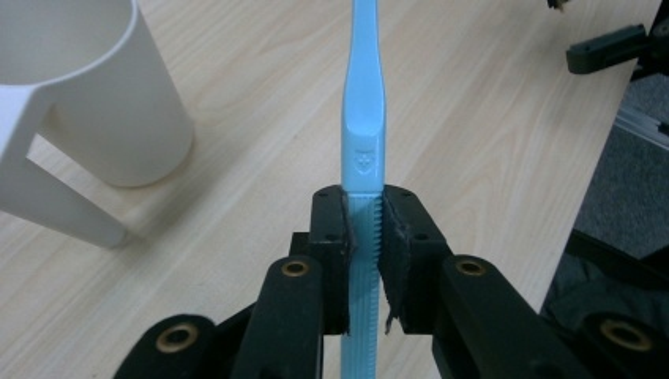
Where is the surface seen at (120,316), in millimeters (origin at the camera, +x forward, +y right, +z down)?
(186, -117, 69)

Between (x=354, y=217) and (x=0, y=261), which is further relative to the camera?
(x=0, y=261)

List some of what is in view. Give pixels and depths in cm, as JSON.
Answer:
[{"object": "blue toothbrush", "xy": [362, 119], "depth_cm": 8.7}]

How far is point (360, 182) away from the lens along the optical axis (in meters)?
0.092

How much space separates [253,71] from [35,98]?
155 mm

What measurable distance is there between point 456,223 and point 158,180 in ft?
0.638

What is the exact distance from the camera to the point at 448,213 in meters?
0.224

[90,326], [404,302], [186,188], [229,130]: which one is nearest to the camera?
[404,302]

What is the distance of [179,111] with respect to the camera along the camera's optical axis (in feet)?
0.663

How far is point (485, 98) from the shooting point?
270 millimetres

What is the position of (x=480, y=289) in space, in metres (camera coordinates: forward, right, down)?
(0.062, 0.027, 0.018)

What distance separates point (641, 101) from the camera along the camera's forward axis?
1019mm

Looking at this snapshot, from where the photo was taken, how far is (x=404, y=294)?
7.6 cm

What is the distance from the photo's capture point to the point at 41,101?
0.429ft

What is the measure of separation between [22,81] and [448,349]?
0.739 feet

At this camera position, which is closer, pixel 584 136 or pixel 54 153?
pixel 54 153

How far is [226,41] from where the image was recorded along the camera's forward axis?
0.274m

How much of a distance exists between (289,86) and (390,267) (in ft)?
0.671
